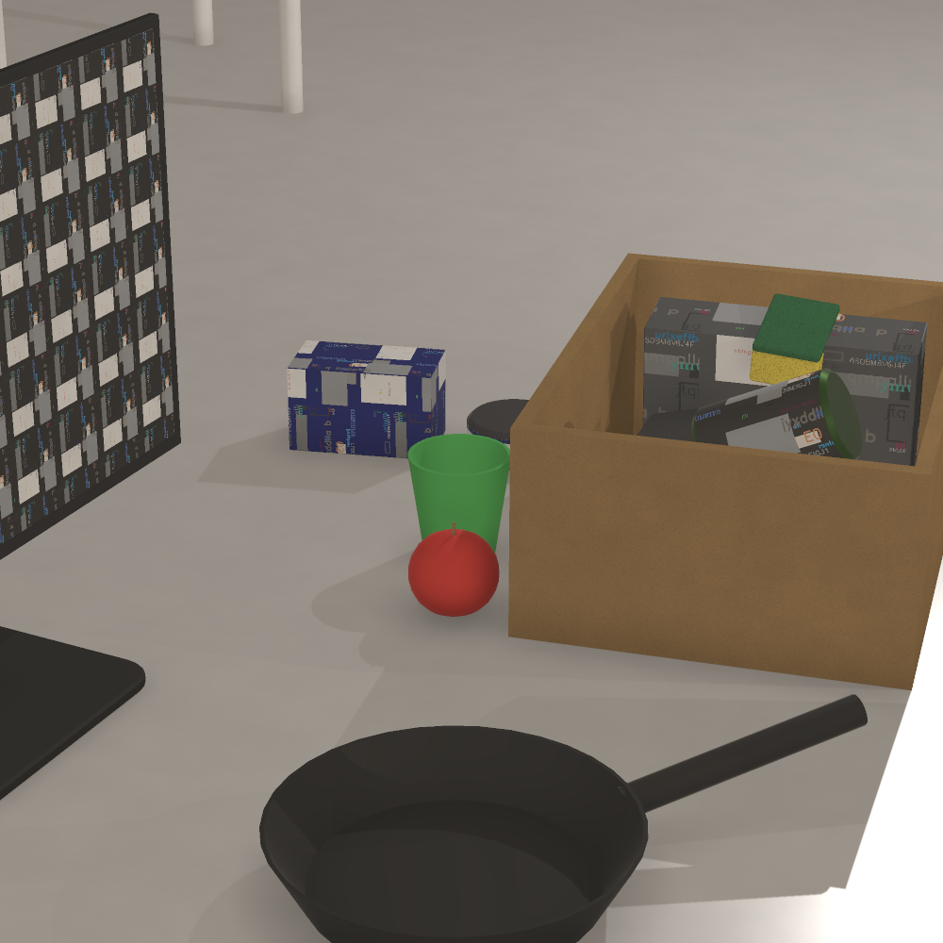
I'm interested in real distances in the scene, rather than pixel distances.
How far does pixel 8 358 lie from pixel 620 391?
607 millimetres

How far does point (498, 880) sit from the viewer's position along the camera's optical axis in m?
1.507

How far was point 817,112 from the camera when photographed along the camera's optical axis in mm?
3114

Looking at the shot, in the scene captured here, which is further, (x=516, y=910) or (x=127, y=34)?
(x=127, y=34)

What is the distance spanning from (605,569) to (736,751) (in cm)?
25.2

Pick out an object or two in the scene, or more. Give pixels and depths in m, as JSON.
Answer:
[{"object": "sponge", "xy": [791, 339], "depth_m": 1.947}, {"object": "cup", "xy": [460, 484], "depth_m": 1.872}]

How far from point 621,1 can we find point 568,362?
193.2 cm

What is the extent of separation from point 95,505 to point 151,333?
264 millimetres

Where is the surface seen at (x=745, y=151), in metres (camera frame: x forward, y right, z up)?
(2.957, 0.336, 0.392)

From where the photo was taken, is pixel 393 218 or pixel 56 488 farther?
pixel 393 218

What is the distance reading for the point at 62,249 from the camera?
1.680 m

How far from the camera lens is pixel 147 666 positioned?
176.6 centimetres

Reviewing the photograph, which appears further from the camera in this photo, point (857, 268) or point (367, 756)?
point (857, 268)

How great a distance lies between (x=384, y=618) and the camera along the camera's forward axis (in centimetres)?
183.6

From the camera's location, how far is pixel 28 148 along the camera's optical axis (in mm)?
1623

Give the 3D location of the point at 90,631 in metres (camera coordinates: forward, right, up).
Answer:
(1.815, -0.286, -0.120)

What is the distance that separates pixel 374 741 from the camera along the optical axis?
62.39 inches

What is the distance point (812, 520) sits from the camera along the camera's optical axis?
170.3 centimetres
